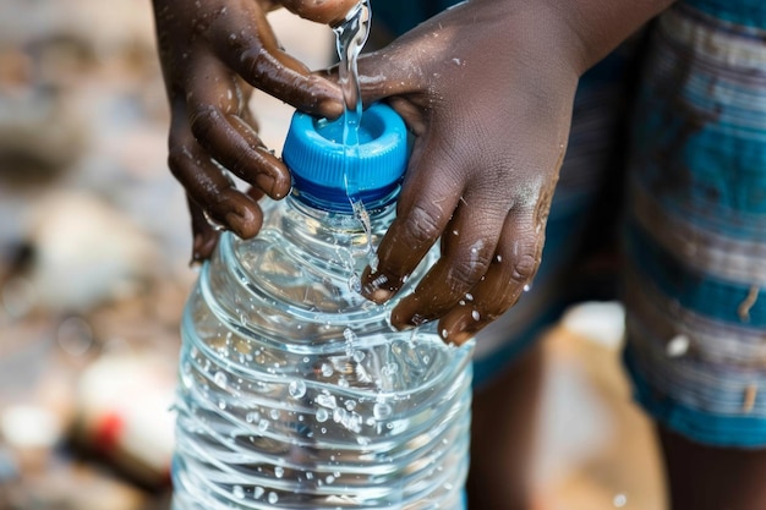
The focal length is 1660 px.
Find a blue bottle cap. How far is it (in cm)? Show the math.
Position in the image: (344, 163)
Edge pixels: (289, 168), (406, 147)
Apparent size = sqrt((406 - 289)^2 + (168 - 147)^2) = 119 px
Physical size: about 3.7 cm
Depth = focal length * physical size / apparent size = 1660 * 3.7 / 119 = 51.6 cm
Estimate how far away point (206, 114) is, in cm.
53.1
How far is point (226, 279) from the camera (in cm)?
62.2
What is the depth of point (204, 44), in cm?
55.1
